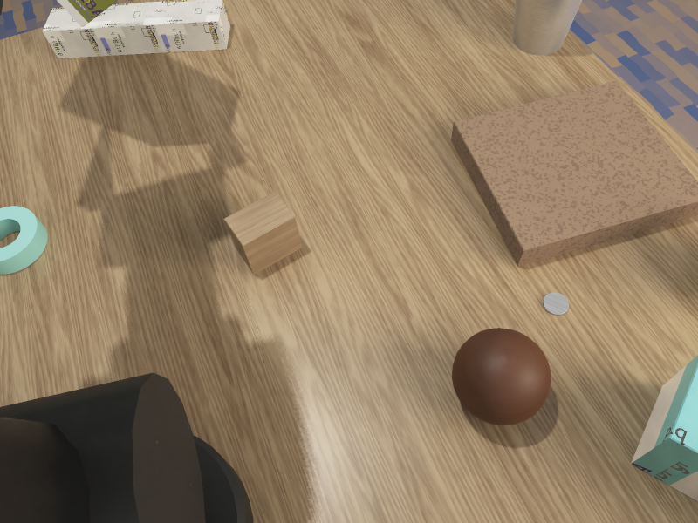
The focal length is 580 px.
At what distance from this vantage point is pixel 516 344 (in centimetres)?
37.8

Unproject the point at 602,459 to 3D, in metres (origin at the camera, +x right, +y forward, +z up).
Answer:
(0.173, 0.398, -0.136)

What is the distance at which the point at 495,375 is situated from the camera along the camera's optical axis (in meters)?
0.37

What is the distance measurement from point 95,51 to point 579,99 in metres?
0.52

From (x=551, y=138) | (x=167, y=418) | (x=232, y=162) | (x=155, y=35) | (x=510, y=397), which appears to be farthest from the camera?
(x=155, y=35)

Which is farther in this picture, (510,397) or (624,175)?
(624,175)

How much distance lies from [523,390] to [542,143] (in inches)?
9.79

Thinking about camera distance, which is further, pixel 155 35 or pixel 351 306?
pixel 155 35

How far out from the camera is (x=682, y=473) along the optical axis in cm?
36.3

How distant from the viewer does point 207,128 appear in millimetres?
591

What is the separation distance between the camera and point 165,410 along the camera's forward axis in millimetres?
289

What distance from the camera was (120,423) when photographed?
24.4 cm

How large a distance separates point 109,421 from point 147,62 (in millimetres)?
516

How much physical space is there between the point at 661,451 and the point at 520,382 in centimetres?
9.3

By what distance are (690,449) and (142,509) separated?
0.30 meters

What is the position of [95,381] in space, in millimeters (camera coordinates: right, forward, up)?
(-197, 452, -93)

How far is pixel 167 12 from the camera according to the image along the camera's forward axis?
2.090 feet

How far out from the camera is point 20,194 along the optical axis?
1.834ft

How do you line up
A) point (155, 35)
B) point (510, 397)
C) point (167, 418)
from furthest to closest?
1. point (155, 35)
2. point (510, 397)
3. point (167, 418)

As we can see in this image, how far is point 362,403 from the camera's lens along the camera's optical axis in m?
0.43

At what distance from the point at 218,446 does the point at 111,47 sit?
0.47m

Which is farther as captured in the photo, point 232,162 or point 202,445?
point 232,162

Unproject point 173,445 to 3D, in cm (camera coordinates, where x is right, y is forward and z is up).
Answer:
(-8.8, 29.0, -9.2)
